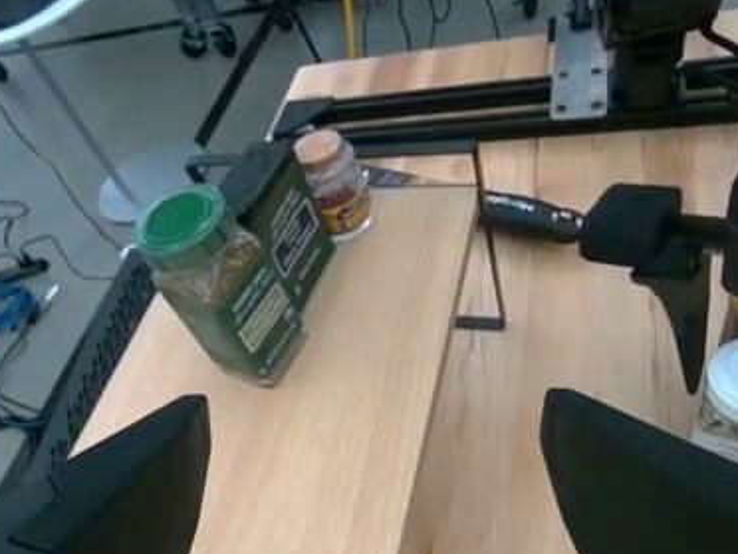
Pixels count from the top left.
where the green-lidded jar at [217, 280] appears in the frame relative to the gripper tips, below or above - above
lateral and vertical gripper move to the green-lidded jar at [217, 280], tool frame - 6.1 cm left; 3.2 cm down
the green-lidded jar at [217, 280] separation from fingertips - 19.5 cm
